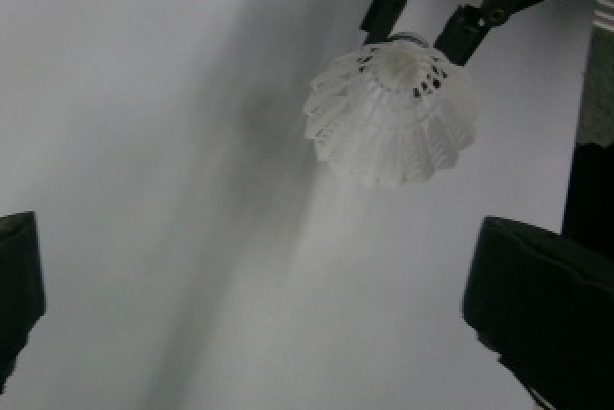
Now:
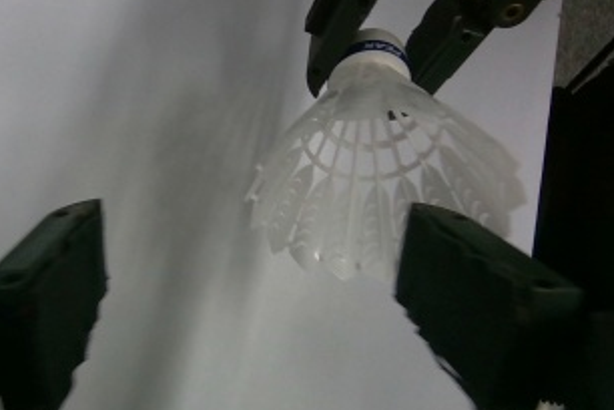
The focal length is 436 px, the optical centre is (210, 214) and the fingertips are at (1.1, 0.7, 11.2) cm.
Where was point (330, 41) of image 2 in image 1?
[374, 32]
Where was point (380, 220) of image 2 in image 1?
[397, 152]
